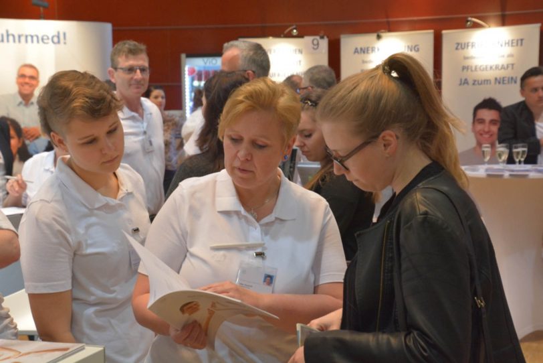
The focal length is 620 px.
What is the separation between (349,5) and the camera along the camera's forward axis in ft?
33.4

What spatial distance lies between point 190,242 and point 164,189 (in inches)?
155

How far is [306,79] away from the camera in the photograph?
5.70 metres

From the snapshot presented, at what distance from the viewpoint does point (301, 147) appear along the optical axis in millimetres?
2713

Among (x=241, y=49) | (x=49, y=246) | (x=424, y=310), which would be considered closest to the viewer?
(x=424, y=310)

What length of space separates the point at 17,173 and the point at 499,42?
656 centimetres

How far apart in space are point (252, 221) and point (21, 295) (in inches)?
65.7

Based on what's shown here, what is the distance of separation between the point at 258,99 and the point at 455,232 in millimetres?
784

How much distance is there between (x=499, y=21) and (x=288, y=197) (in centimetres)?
873

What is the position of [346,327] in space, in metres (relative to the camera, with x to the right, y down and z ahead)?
(0.16, 0.32, 1.34)

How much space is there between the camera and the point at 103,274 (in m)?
1.91

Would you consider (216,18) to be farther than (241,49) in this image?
Yes

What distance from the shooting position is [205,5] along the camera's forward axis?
1056 centimetres

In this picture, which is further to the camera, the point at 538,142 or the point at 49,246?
the point at 538,142

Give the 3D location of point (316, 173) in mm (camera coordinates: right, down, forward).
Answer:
(197, -36, 2686)

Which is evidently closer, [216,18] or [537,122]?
[537,122]

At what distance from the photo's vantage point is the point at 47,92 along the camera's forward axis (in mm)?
1882

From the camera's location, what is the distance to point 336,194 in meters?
2.40

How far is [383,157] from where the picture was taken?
1.32 meters

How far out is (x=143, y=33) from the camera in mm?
10633

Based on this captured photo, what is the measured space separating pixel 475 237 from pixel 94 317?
3.94 ft

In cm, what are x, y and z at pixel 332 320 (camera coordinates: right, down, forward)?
(16, 36, 159)

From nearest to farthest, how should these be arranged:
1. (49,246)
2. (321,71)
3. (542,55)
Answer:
(49,246) → (321,71) → (542,55)
